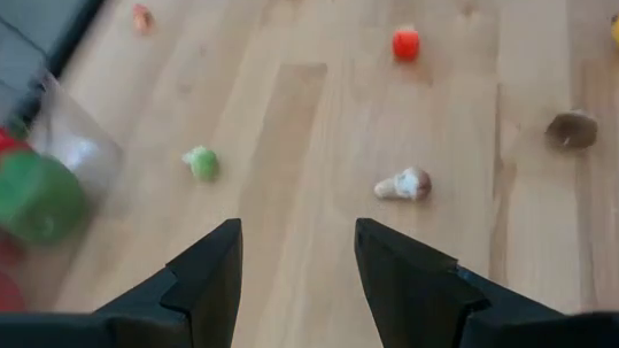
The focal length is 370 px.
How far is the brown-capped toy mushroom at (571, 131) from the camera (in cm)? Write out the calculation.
Real size ≈ 2.5 cm
Opposite edges: (571, 110), (571, 148)
Apparent size = 148 − 110 = 38 px
Depth = focal length × real size / apparent size = 370 × 2.5 / 38 = 24.3 cm
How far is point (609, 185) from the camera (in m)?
0.238
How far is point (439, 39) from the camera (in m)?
0.329
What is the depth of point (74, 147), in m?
0.412
